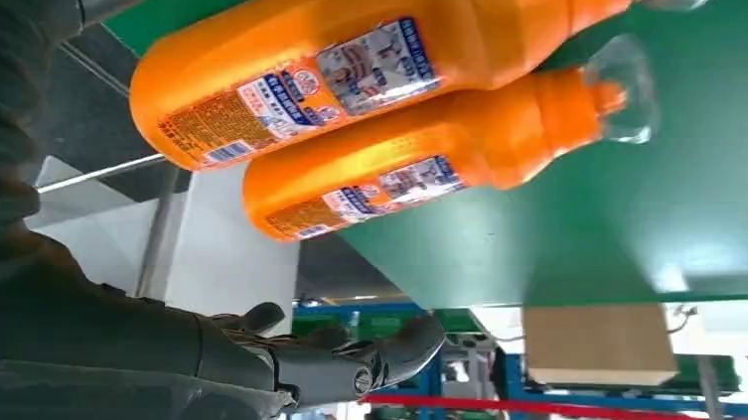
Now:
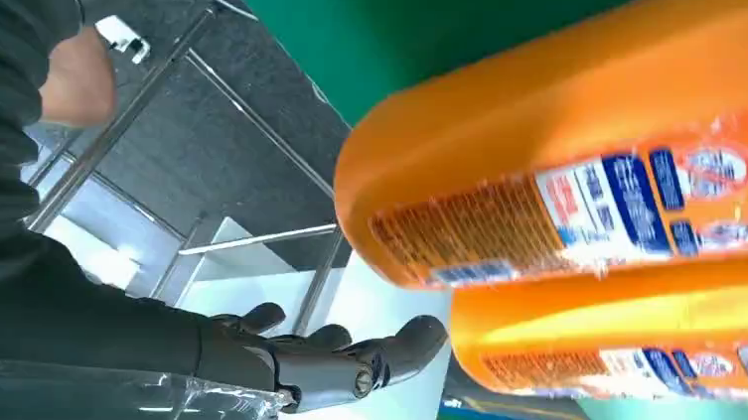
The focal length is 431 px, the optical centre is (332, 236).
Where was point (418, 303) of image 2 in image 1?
hidden
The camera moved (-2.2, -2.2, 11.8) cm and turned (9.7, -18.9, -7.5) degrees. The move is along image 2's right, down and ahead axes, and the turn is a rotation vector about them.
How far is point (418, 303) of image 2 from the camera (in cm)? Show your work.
In image 1: hidden, so can't triangulate
Depth by eye ≈ 135.5 cm
